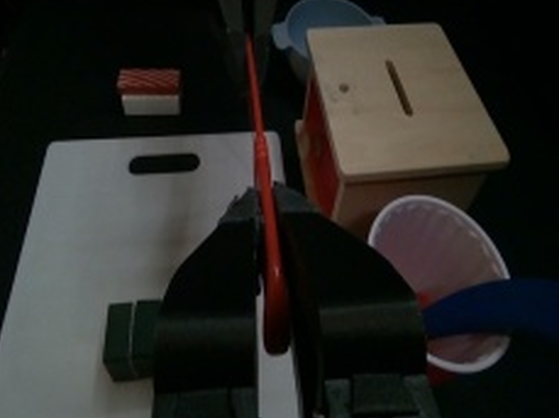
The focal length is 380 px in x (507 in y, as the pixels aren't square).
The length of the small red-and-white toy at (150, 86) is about 7 cm.
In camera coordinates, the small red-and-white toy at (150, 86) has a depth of 45 cm.
